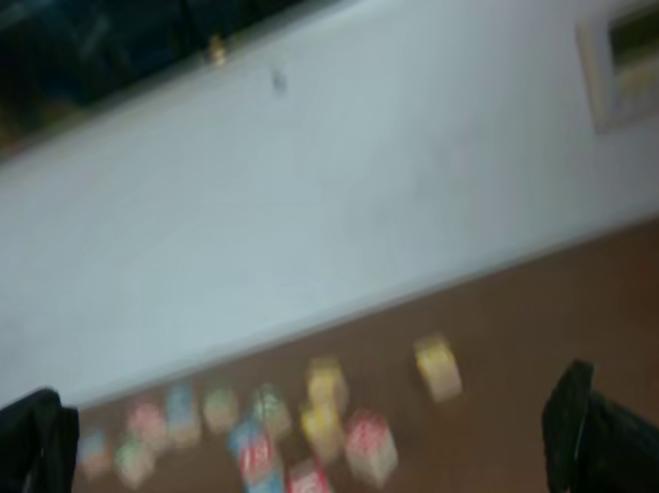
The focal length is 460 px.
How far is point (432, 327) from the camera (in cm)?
54.5
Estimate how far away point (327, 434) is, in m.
0.414
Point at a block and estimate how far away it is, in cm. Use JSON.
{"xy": [372, 457], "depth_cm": 36.5}
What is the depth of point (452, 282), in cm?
62.3
